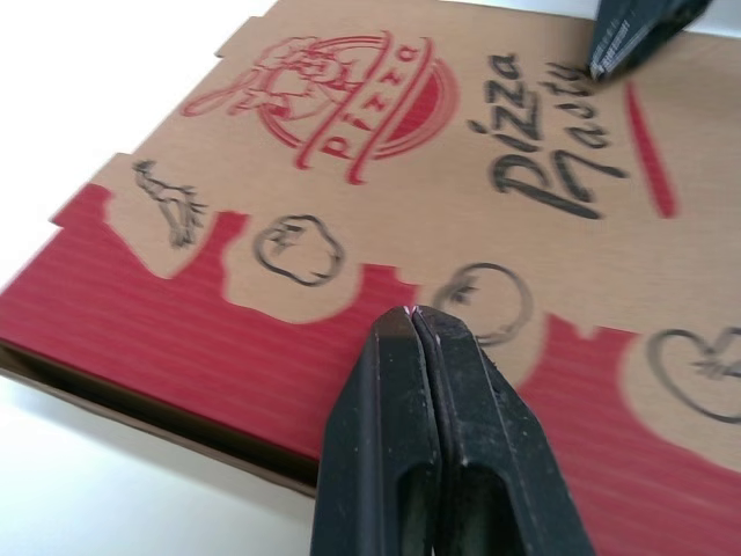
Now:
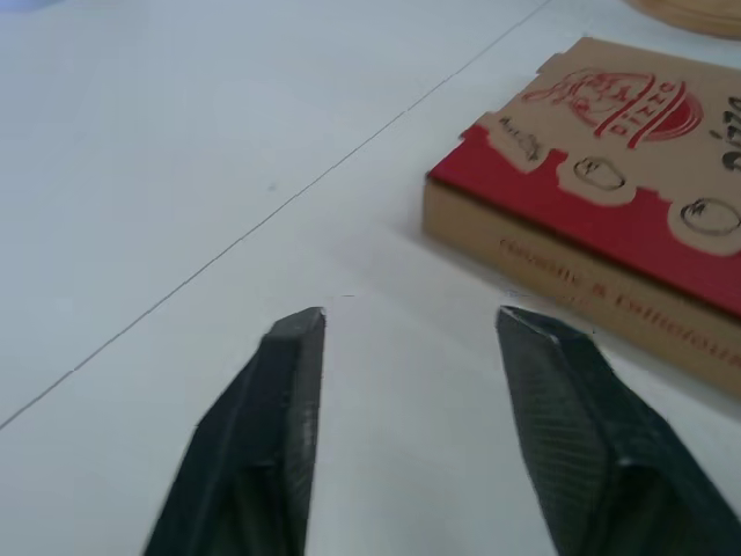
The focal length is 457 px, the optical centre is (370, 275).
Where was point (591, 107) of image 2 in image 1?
[293, 109]
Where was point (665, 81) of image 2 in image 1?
[403, 43]
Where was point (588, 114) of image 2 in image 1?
[288, 123]
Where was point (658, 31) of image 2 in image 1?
out of view
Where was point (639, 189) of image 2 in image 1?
[366, 268]
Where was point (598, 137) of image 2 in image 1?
[301, 168]
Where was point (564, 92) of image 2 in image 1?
[254, 87]
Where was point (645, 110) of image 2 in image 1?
[375, 101]
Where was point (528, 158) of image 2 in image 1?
[176, 240]
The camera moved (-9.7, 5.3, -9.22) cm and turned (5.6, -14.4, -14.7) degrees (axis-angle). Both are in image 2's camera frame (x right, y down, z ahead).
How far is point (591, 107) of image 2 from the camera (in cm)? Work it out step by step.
Same point in image 1: (293, 109)
Lens distortion: small
Without the rotation = (293, 109) rotated by (-5.6, 14.4, 14.7) degrees = (446, 159)
Shift in x = 446 - 591 = -145 px
Pixels from centre = 446 - 370 = 76 px
Depth = (focal length * move right - pixels from centre * move ahead) / shift = (457 * (-9.7) - 76 * (-9.22)) / (-145) = (-4432.9 - (-700.72)) / (-145) = -3732.18 / (-145) = 25.7 cm
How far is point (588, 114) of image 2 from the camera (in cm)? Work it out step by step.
Same point in image 1: (288, 123)
Lens distortion: small
Without the rotation = (288, 123) rotated by (-5.6, 14.4, 14.7) degrees = (438, 171)
Shift in x = 438 - 588 = -150 px
Pixels from centre = 438 - 370 = 68 px
Depth = (focal length * move right - pixels from centre * move ahead) / shift = (457 * (-9.7) - 68 * (-9.22)) / (-150) = (-4432.9 - (-626.96)) / (-150) = -3805.94 / (-150) = 25.4 cm
